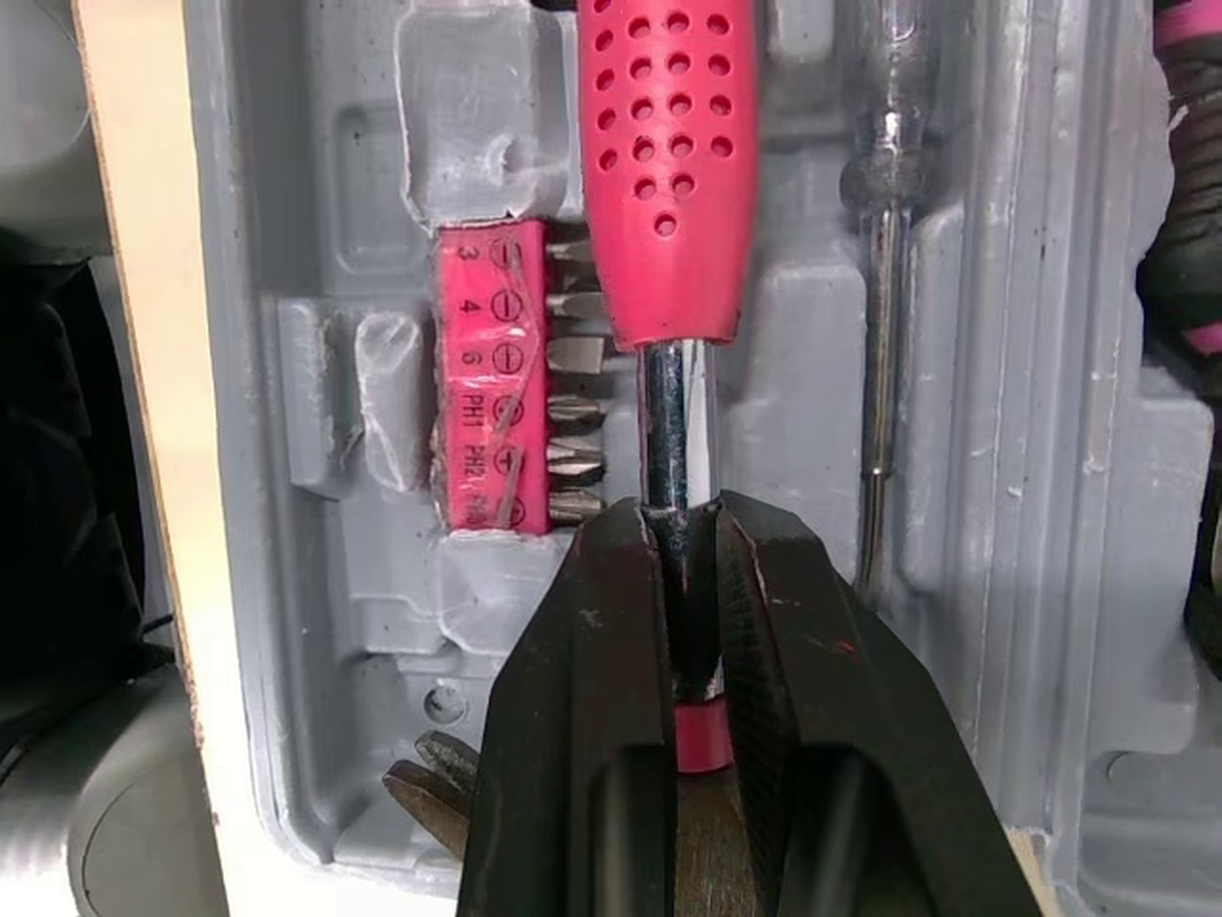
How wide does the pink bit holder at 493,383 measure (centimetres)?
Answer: 1.5 cm.
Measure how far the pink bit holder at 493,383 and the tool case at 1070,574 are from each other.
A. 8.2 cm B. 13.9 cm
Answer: A
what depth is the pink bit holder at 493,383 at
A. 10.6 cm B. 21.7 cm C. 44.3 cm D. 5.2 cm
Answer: A
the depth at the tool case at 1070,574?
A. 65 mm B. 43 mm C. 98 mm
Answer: C
